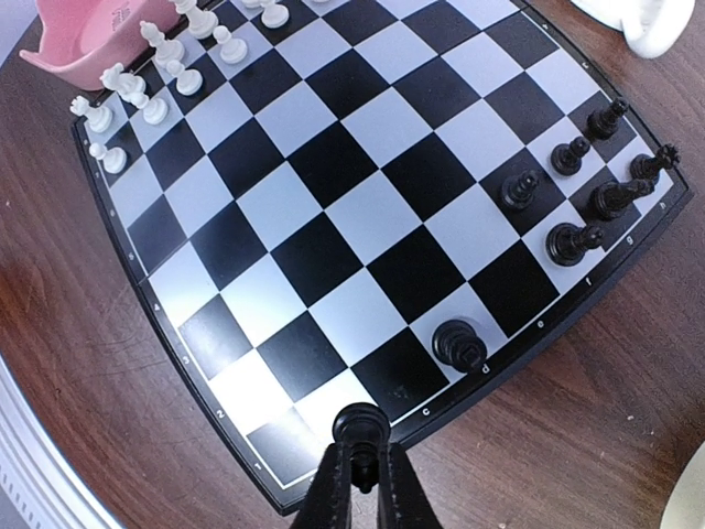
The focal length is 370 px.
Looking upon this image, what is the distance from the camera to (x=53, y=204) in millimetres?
211

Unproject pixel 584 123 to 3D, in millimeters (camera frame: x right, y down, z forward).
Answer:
(114, -69, 156)

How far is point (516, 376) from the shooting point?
164mm

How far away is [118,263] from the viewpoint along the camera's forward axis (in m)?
0.197

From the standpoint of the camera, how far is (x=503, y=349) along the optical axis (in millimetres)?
151

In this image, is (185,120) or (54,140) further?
(54,140)

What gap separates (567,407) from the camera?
6.26 inches

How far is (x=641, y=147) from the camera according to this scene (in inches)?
5.94

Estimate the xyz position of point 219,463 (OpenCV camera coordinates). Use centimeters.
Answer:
(-7.7, 11.2, 17.7)

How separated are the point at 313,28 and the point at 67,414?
29.9cm

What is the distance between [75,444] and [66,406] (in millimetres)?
29

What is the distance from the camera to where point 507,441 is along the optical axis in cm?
16.1

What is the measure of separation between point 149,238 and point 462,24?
0.204m

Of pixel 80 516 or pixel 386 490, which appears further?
pixel 80 516

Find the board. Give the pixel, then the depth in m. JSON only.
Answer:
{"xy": [331, 209], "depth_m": 0.166}

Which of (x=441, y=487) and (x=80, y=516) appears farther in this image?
(x=80, y=516)

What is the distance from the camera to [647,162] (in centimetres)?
14.0

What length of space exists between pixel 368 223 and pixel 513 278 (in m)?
0.069
